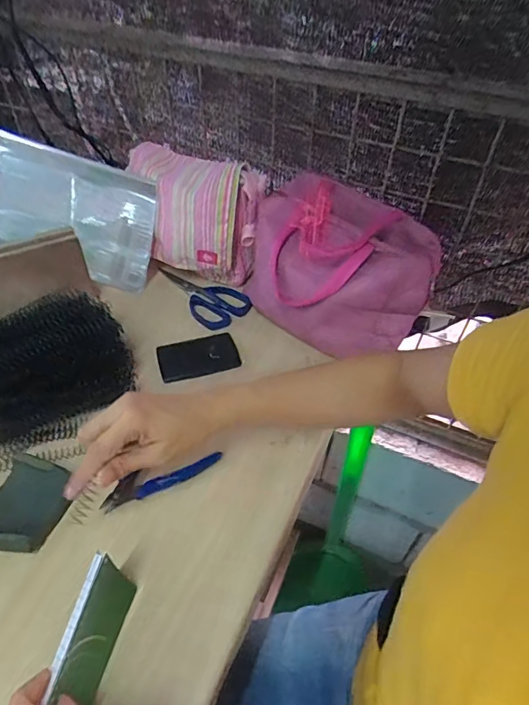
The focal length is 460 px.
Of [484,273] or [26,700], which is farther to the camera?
[484,273]

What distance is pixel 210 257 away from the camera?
2.232ft

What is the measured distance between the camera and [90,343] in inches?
20.83

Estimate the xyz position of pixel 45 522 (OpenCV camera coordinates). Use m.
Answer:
(-0.211, 0.165, 0.436)

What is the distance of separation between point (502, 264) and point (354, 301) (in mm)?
262

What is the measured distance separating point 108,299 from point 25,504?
13.42 inches

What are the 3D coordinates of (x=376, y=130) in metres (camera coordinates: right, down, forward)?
(0.156, -0.309, 0.647)

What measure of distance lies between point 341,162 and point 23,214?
0.500 meters

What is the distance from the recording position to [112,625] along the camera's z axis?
364 millimetres

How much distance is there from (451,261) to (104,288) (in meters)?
0.532

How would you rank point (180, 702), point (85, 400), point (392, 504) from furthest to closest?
1. point (392, 504)
2. point (85, 400)
3. point (180, 702)

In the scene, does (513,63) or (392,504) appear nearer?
(513,63)

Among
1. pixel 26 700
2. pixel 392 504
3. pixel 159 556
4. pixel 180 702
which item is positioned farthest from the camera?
pixel 392 504

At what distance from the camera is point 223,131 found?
2.263ft

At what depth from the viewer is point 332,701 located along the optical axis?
48.8 cm

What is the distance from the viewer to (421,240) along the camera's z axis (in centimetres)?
57.4

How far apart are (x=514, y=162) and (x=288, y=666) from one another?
2.255 feet

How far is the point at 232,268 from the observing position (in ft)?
2.334

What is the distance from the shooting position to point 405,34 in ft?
2.070

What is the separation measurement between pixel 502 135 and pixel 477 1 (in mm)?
176

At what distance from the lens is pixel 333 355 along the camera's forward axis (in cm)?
63.0

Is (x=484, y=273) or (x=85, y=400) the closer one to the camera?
(x=85, y=400)

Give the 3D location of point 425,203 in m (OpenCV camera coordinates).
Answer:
(0.233, -0.215, 0.671)
